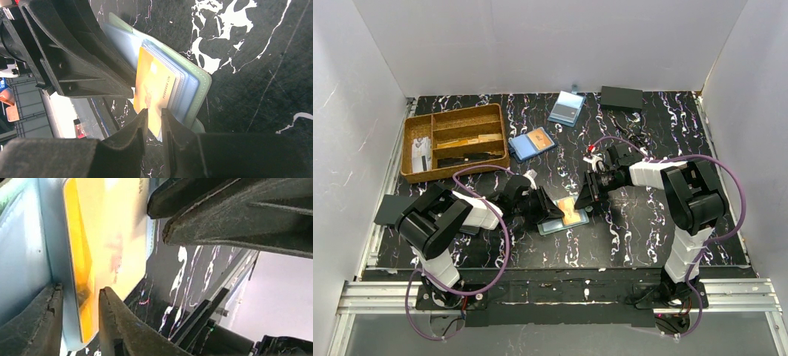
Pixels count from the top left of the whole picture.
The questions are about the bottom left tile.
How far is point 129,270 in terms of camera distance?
18.0 centimetres

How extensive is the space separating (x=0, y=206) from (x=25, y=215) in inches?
0.43

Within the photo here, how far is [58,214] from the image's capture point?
0.377ft

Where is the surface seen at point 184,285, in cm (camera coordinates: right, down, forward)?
(2.3, 1.6, 34.4)

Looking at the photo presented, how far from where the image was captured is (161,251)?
254mm

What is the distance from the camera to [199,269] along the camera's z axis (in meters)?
0.377

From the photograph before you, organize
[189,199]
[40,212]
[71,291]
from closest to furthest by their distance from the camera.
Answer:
1. [40,212]
2. [71,291]
3. [189,199]

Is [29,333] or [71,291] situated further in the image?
[71,291]

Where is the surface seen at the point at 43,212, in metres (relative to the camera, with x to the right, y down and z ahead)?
(-0.036, -0.017, 0.115)

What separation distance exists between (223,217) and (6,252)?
94 mm

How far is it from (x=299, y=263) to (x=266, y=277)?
0.066 metres

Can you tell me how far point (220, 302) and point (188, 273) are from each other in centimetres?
21.7

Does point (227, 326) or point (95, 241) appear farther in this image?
point (227, 326)

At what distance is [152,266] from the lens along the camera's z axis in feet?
0.809

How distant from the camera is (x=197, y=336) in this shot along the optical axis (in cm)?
46.9

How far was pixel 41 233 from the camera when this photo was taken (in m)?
0.118

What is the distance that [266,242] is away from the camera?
7.10 inches
